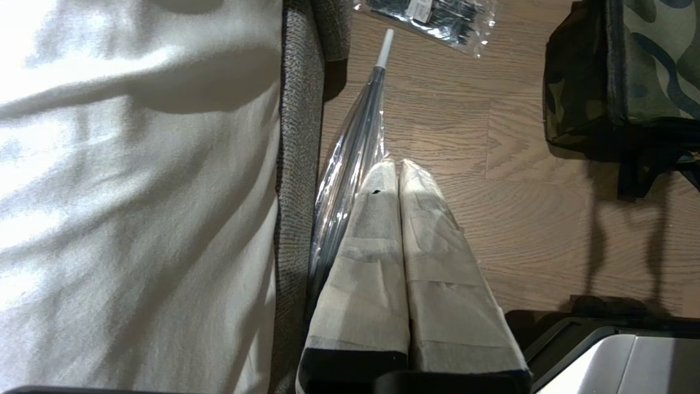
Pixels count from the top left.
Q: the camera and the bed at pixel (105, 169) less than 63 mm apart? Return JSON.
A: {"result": false}
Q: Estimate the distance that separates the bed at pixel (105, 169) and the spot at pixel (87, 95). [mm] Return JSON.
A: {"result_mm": 22}
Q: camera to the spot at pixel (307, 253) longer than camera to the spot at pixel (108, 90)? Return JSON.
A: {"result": true}
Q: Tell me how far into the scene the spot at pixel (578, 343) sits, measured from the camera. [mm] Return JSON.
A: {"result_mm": 392}
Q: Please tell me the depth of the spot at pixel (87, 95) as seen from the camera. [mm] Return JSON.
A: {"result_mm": 122}
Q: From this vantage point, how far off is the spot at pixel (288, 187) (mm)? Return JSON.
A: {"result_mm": 362}
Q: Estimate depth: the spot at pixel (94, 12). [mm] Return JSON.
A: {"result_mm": 123}
